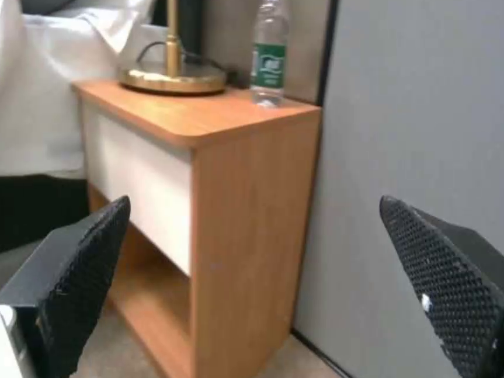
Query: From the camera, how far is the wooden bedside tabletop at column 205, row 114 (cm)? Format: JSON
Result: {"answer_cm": 43.2}
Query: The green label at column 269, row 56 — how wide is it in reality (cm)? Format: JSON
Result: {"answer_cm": 5.6}
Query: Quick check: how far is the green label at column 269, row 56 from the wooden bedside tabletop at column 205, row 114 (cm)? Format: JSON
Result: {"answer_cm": 15.4}
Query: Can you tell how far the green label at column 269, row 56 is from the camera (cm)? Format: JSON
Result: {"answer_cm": 49.7}
